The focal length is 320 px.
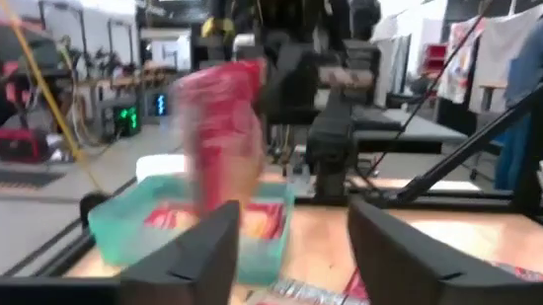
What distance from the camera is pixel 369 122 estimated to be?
972 millimetres

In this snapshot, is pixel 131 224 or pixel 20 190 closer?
pixel 131 224

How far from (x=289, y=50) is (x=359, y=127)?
726mm

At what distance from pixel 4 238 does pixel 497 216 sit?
8.316 feet

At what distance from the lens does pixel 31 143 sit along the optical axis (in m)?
3.30

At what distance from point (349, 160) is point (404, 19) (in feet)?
18.05

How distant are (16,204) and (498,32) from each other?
4.92 metres

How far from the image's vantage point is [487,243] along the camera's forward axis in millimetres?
490

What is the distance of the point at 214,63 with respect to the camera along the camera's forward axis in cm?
33.8

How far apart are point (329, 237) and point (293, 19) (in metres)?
0.33

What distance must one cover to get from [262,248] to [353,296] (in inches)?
4.48

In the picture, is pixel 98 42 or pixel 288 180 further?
pixel 98 42

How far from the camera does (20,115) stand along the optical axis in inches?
136.99

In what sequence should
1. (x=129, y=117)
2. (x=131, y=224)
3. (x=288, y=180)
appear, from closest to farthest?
(x=131, y=224), (x=288, y=180), (x=129, y=117)

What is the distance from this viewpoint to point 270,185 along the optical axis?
531 millimetres

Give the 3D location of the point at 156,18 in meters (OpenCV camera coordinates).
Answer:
(-1.781, -2.075, 4.955)

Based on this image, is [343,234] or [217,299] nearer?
[217,299]

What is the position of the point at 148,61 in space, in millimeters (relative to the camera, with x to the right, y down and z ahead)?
(-1893, -1395, 4914)

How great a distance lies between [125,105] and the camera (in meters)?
4.43

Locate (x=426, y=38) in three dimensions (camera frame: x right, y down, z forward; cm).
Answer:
(250.6, -182.8, 523.5)

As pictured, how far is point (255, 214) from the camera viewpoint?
1.613 feet

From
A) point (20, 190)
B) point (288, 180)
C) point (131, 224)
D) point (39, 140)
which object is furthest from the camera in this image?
point (39, 140)

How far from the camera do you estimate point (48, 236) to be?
1985mm
